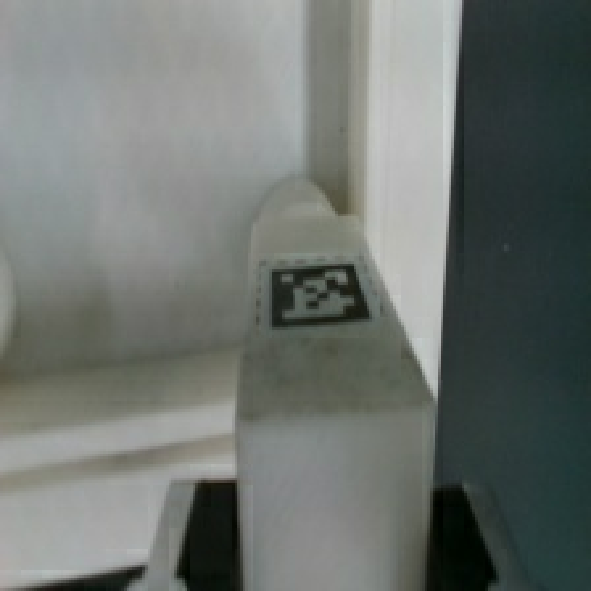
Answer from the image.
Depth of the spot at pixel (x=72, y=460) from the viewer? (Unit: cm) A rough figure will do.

13cm

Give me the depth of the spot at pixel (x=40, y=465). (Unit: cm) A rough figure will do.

13cm

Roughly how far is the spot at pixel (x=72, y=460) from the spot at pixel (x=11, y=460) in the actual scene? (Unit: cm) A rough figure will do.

2cm

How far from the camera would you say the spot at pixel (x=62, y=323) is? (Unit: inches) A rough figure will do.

6in

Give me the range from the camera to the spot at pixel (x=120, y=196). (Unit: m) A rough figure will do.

0.15m

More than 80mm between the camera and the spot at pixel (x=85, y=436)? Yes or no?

yes

